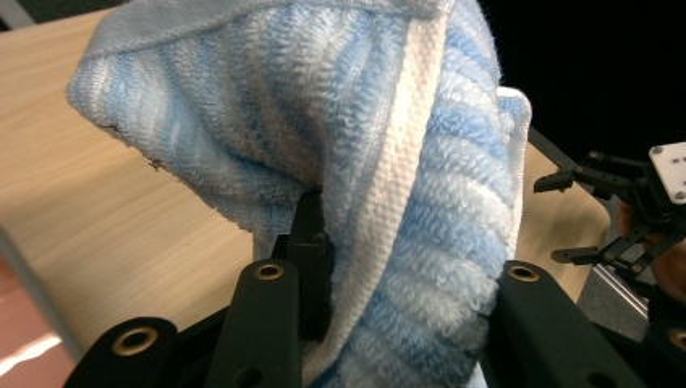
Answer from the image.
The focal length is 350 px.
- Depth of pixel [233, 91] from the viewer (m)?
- 0.081 meters
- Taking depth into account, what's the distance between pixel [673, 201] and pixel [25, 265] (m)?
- 0.533 meters
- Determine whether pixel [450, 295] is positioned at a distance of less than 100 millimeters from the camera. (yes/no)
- yes
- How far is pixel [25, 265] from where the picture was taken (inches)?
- 10.1 inches
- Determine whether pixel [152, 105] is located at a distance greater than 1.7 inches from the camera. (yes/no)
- yes
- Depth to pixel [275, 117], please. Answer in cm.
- 7.9 centimeters
